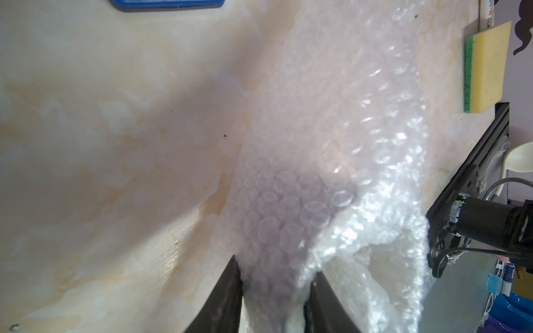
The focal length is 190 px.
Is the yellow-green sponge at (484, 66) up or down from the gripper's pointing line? Move the gripper up.
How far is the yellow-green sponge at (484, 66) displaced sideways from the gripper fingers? Approximately 13.2 in right.
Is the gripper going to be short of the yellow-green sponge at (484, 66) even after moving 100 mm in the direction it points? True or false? true
